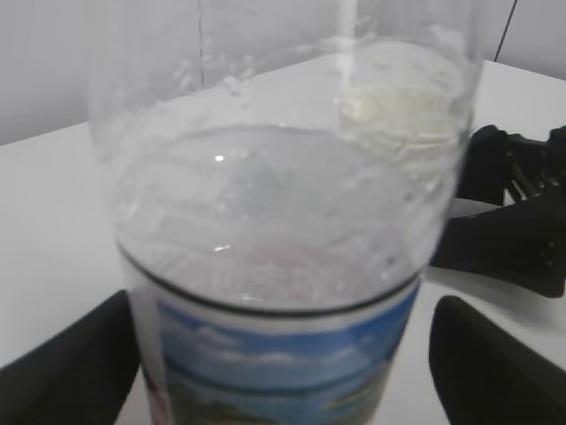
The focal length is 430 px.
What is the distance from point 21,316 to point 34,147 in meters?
0.182

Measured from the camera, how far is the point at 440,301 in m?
0.114

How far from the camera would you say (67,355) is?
0.275 feet

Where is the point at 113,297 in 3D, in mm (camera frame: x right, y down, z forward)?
(-43, 25, 110)

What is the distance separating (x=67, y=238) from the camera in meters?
0.256

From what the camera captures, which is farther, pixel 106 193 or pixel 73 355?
pixel 106 193

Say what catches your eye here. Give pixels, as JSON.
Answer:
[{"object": "bottle", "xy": [273, 265]}]

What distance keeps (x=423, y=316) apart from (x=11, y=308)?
0.666ft

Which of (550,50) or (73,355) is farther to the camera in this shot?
(550,50)

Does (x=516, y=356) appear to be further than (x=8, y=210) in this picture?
No

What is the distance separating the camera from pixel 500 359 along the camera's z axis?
0.087 meters

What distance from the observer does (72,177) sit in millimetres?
311

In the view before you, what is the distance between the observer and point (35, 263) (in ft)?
0.779

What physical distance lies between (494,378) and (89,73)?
39.9 centimetres

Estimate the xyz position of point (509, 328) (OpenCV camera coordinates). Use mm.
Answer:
(114, 65, 221)

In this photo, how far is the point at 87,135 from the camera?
36.7 centimetres

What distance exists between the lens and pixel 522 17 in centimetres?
64.9

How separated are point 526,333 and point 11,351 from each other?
242 mm
